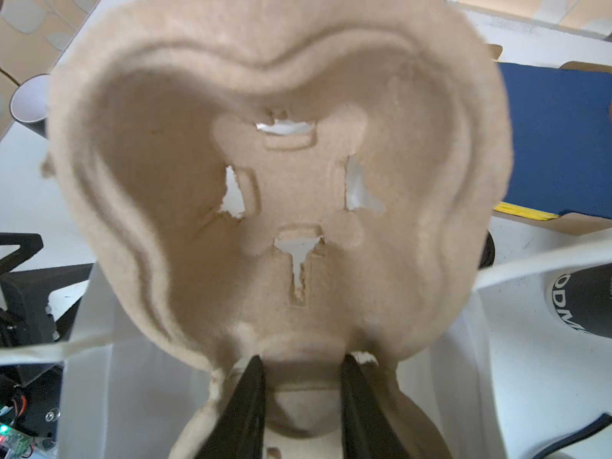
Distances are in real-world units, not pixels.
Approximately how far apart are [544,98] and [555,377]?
0.33m

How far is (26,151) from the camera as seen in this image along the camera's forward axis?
0.41 m

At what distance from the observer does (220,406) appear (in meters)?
0.08

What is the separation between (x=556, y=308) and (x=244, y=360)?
15.43 inches

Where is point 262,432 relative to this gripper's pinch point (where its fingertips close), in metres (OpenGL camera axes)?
(-0.012, -0.011, 0.014)

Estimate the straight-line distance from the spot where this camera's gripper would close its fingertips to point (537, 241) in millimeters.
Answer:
397

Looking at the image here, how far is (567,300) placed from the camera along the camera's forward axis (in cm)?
29.6

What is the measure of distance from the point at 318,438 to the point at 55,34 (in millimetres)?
783

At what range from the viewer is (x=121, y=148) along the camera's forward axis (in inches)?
2.39

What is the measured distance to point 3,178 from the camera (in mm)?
404

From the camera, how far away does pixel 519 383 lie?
1.008 ft

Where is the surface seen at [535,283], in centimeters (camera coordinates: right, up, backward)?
(29.2, -6.4, -33.2)

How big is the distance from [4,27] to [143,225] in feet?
2.26

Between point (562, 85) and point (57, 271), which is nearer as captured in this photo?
point (57, 271)

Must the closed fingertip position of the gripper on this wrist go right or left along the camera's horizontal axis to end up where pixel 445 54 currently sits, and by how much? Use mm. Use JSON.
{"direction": "right", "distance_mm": 30}

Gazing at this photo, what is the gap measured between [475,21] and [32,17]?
2.623 feet

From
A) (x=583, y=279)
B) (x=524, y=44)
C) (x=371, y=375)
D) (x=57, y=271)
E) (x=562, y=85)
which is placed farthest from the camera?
(x=524, y=44)

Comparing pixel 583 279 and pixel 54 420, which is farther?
pixel 54 420

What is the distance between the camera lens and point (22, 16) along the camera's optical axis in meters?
0.45

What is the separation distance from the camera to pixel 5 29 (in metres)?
0.44

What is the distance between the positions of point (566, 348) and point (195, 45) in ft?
1.50

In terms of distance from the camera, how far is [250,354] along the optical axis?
0.295ft

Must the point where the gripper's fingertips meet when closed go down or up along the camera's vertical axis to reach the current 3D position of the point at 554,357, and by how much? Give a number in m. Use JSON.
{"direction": "down", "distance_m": 0.094}

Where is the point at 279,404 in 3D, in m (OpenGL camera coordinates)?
(-0.009, -0.054, -0.087)

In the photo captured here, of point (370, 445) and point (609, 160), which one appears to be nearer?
point (370, 445)

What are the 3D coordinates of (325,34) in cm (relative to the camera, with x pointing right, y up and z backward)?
(0.4, 3.6, -5.0)

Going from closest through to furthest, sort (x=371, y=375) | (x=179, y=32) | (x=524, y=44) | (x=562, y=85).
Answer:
(x=179, y=32) → (x=371, y=375) → (x=562, y=85) → (x=524, y=44)
